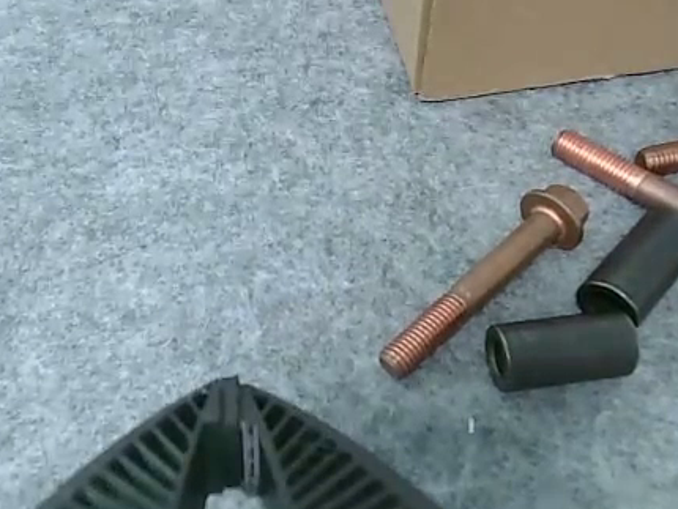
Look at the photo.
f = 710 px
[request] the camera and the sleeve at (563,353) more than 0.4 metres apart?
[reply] no
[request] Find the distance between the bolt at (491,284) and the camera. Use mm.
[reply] 201 millimetres
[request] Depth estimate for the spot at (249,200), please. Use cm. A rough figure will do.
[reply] 23 centimetres
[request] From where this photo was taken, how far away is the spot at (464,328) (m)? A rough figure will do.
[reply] 0.20 metres
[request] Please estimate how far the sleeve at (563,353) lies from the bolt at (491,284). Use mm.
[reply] 29 millimetres
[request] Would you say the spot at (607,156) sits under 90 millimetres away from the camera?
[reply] no
